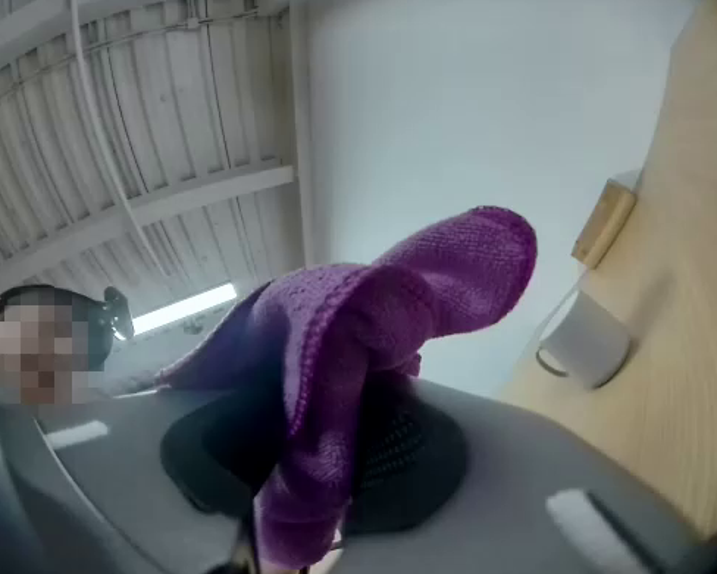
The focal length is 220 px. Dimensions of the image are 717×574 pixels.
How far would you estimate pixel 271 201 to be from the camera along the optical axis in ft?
6.141

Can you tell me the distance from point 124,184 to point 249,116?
1.083m

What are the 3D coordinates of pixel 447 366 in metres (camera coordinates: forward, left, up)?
(1.362, -0.556, -0.497)

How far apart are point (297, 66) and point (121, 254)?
6.657 ft

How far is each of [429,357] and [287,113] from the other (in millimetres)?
1959

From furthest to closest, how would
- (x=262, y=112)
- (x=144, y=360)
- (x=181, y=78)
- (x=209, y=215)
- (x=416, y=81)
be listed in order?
(x=144, y=360) → (x=209, y=215) → (x=262, y=112) → (x=181, y=78) → (x=416, y=81)

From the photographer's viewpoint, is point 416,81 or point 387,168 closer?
point 416,81

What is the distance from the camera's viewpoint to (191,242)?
1.627m

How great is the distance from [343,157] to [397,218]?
1.716 feet

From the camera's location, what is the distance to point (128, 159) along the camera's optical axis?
893 millimetres

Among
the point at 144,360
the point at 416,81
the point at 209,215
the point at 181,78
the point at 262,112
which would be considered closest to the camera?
the point at 416,81

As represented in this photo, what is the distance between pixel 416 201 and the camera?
100.4 cm

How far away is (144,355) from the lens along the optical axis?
6.171 feet

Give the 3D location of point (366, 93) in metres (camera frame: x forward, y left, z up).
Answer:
(0.855, -0.071, 0.931)

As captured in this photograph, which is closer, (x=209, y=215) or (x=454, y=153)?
(x=454, y=153)

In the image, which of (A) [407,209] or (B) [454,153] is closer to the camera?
(B) [454,153]

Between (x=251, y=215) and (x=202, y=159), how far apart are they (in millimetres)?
676

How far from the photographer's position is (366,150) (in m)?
1.061

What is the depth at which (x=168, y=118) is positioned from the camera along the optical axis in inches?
35.86

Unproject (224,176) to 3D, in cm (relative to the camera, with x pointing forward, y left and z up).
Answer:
(135.3, 99.5, 81.5)

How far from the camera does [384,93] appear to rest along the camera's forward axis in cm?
79.4

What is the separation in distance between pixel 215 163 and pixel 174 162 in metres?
0.318

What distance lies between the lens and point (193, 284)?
189.3 cm
